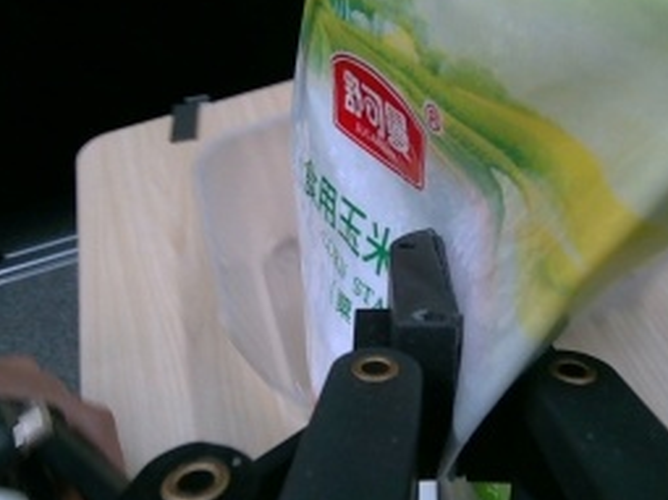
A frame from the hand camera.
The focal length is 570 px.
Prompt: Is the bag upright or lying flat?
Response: Roughly upright, tilted a little

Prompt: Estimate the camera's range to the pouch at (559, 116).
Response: 0.071 m

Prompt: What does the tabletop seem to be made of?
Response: Light wood or wood laminate

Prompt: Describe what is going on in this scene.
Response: A black robotic gripper is at a printed bag with a red logo and green Chinese lettering. Behind the bag, a translucent container sits on a light wooden surface. The area beyond the table is mostly dark.

